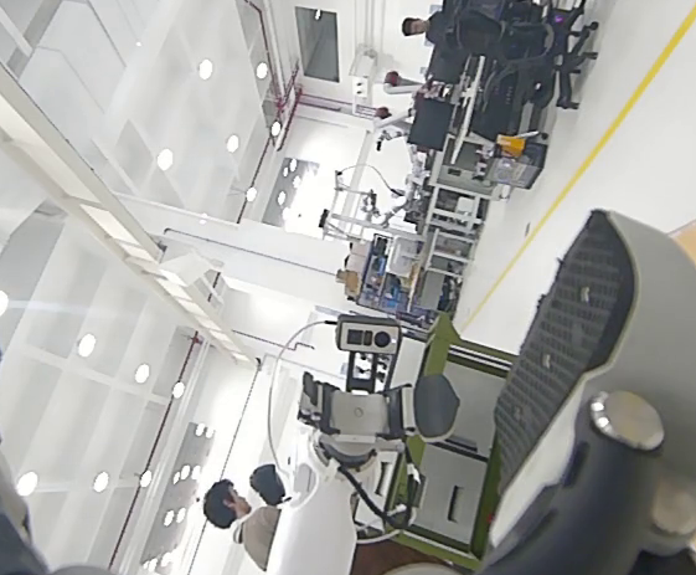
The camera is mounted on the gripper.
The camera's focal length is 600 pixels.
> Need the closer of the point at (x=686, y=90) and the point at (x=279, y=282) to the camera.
The point at (x=686, y=90) is the nearer one.
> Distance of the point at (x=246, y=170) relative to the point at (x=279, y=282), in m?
About 1.50 m apart.
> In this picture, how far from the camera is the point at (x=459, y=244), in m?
Estimated at 6.30 m.
